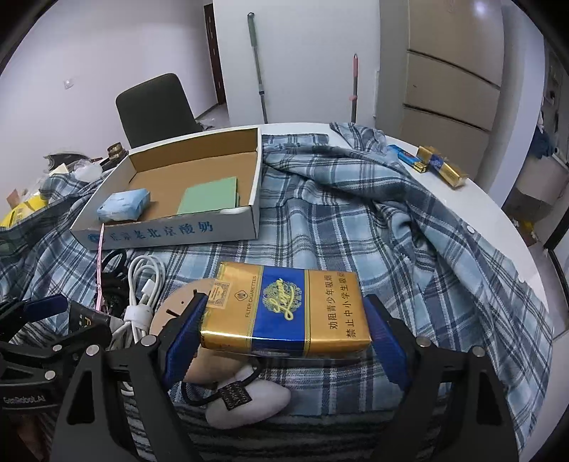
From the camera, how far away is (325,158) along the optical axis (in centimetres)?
25.4

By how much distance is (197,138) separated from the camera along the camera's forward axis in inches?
11.50

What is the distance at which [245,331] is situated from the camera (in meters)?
0.095

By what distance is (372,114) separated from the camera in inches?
45.08

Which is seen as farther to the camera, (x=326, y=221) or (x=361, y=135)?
(x=361, y=135)

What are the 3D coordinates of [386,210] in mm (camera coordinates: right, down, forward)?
(95, -25, 185)

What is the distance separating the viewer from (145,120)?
82.9cm

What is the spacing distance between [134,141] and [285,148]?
1.074 metres

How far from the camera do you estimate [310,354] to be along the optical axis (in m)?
0.095

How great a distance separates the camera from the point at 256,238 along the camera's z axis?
0.200 metres

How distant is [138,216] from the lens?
224 mm

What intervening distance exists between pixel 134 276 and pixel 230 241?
0.098 m

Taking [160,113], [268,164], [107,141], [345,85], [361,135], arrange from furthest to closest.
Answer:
[107,141] → [345,85] → [160,113] → [361,135] → [268,164]

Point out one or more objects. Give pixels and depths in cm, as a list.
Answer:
- plaid cloth (373, 231): 19.6 cm
- cigarette pack (288, 309): 10.7 cm

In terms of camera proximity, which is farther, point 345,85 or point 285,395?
point 345,85

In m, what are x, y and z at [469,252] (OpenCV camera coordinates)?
(0.144, 0.012, 0.122)

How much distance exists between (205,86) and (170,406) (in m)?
4.113
